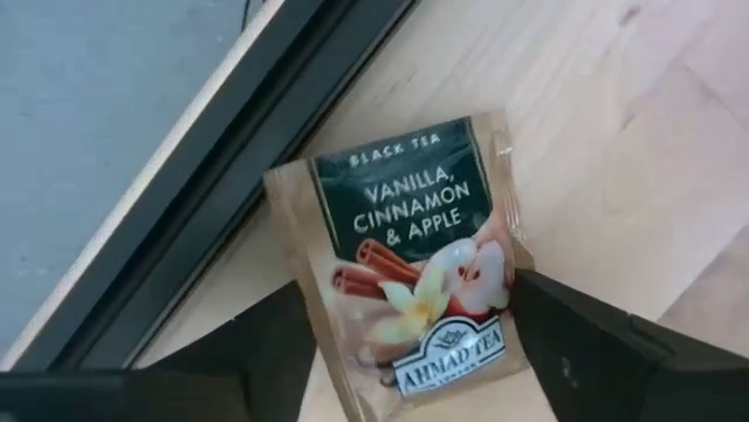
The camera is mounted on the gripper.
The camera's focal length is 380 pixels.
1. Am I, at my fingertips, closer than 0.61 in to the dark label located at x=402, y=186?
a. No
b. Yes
a. No
